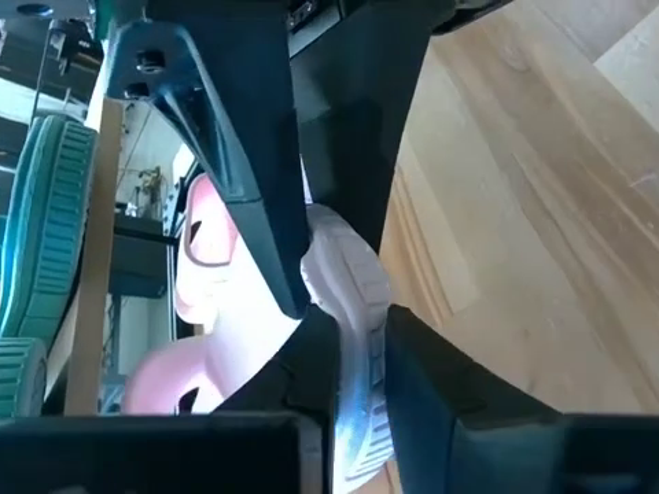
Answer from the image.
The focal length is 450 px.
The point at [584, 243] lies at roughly 0.168 metres from the camera.
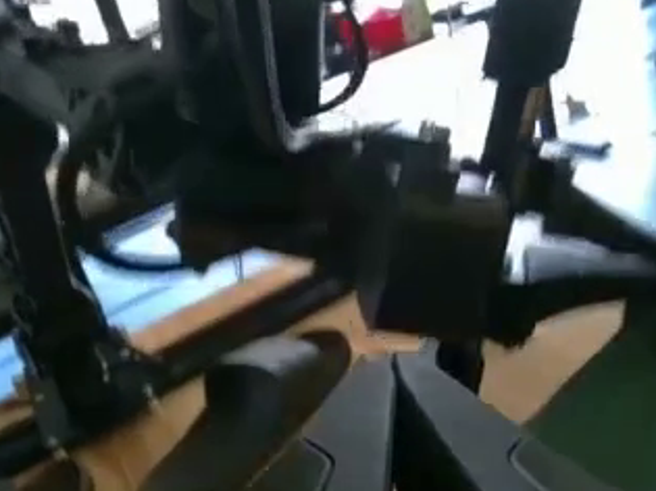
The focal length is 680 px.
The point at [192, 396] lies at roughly 0.735 metres from the camera.
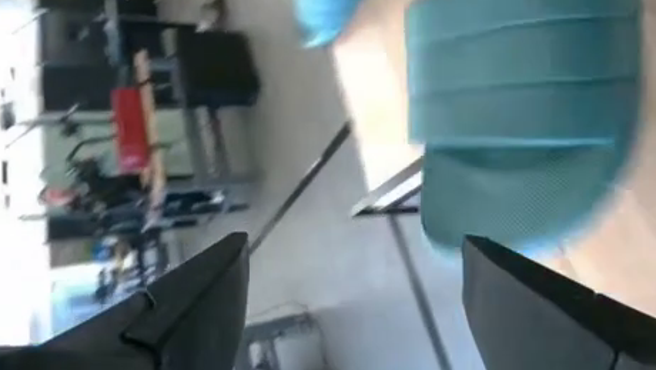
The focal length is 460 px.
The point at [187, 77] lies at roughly 3.447 metres from the camera.
